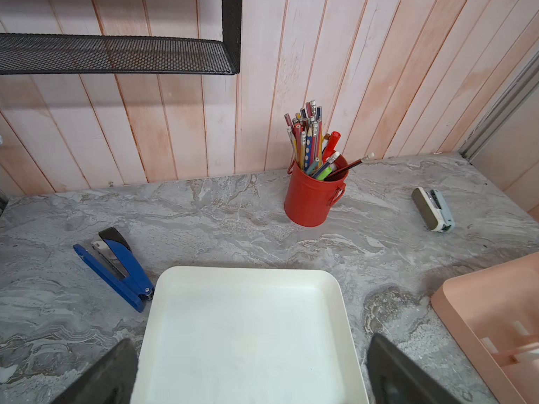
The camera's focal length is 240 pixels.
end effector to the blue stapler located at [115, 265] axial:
22.5cm
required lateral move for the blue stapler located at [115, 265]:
left
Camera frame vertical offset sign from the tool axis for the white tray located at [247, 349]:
down
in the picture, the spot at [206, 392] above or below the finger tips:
below
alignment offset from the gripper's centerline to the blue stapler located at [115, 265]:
20.8cm left, 14.4cm down
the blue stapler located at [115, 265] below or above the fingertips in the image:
above
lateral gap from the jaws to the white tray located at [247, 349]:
0.6cm left
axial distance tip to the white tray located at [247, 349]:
14.5cm
